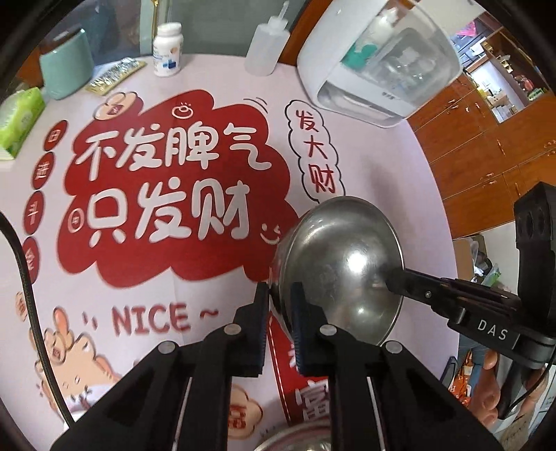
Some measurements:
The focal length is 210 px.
Operator: The spot at pixel (325, 116) is how far from the camera?
a) 36 cm
b) 20 cm
Robot: a
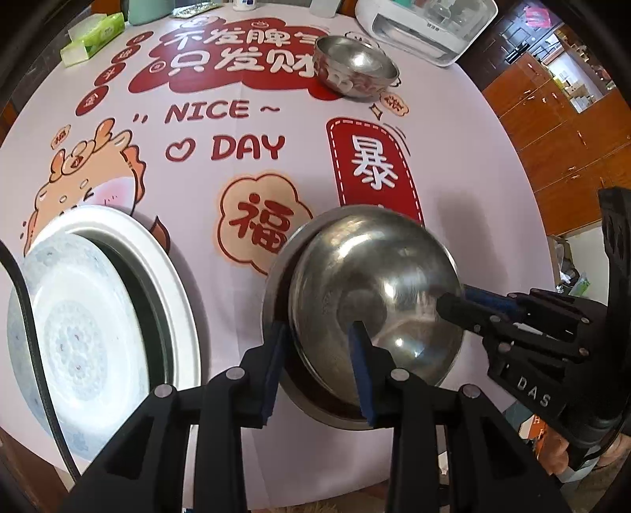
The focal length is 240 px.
Operator: The spot at pixel (493, 287) is how far from the camera?
a) 42 cm
b) 26 cm
Robot: b
